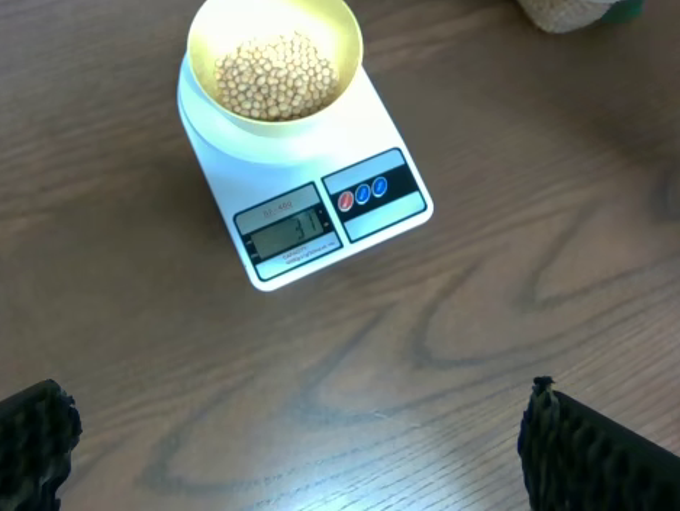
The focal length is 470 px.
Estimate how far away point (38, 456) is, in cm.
8.3
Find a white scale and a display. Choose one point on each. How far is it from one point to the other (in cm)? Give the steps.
White scale: pixel (321, 192), depth ~ 35.8 cm
Display: pixel (297, 228), depth ~ 35.3 cm
Offset in the image plane ~ 3.3 cm
Depth offset = 35.8 - 35.3 = 0.5 cm
Total distance = sqrt(offset in the image plane**2 + depth offset**2) = sqrt(3.3**2 + 0.5**2) = 3.3 cm
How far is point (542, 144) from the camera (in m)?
0.394
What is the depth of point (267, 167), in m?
0.359
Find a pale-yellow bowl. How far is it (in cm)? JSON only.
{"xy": [244, 15], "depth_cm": 34.1}
